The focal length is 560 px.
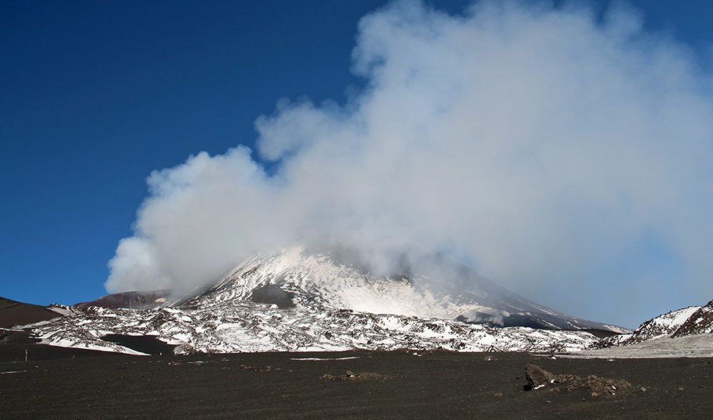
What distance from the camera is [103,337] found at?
66.1 m

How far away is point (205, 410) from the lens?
19.8m

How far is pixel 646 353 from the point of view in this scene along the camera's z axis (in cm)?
4281

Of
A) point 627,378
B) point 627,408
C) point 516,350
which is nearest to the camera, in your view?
point 627,408

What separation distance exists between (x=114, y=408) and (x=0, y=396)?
7120 mm

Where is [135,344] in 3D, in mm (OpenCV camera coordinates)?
(-24957, 15151, 63344)

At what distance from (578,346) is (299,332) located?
36832 millimetres

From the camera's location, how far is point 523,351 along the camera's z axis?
207ft

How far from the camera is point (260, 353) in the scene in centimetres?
5647

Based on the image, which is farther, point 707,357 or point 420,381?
point 707,357

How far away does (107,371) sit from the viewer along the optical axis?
114 ft

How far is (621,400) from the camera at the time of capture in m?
18.4

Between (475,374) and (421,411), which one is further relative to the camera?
(475,374)

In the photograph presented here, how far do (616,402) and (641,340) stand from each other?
4981 centimetres

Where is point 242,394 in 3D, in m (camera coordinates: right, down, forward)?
(-4.85, 7.81, 23.81)

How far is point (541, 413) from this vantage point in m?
17.1

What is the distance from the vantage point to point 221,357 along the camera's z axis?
4991 centimetres

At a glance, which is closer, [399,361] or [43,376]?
[43,376]

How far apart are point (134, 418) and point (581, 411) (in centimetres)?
1426

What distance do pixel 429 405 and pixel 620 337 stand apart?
5890 cm

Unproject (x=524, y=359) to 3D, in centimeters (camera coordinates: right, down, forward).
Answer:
(1244, 1112, 4162)

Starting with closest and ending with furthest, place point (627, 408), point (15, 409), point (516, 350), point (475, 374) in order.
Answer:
1. point (627, 408)
2. point (15, 409)
3. point (475, 374)
4. point (516, 350)

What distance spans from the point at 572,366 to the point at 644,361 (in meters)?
4.65
